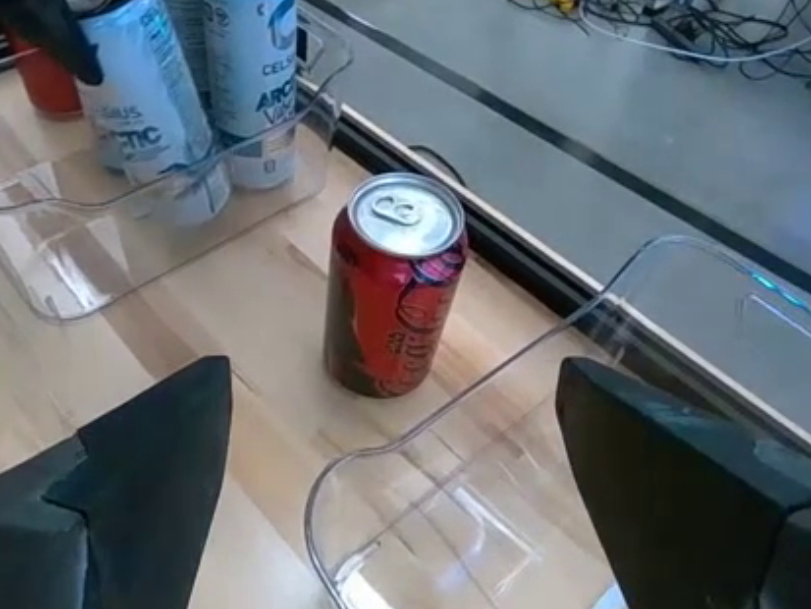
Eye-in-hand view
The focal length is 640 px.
The red can @ (397, 234) has a width of 6.2 cm.
Between the red can @ (397, 234) and the silver can @ (144, 112), the greater distance from the camera belongs to the silver can.
